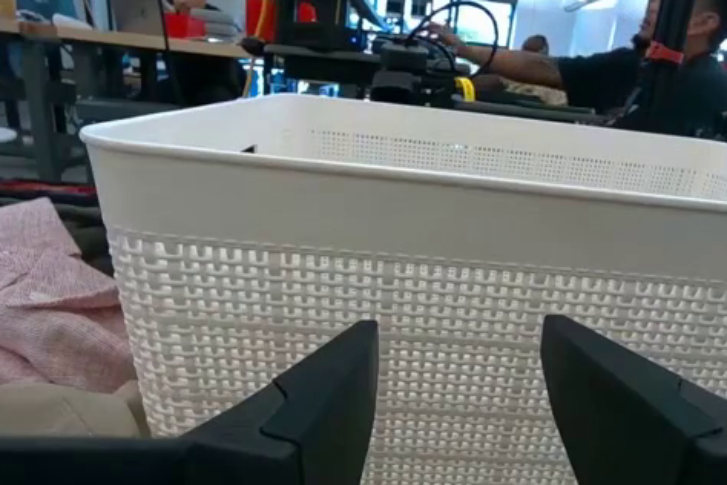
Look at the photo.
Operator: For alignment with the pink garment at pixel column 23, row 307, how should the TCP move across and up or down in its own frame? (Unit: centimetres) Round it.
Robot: The gripper should go 19 cm left and 4 cm down.
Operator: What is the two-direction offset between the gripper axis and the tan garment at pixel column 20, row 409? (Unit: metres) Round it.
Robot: The in-plane displacement from the gripper axis to the tan garment at pixel column 20, row 409 amounts to 0.14 m left and 0.05 m down.
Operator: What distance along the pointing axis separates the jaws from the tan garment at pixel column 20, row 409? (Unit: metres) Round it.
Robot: I'd say 0.04 m.
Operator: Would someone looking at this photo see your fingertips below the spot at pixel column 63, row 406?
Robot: Nope.
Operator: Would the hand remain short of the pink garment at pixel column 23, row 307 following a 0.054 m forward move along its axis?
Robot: Yep
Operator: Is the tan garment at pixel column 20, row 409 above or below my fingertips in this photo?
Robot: In the photo, the tan garment at pixel column 20, row 409 is below the fingertips.
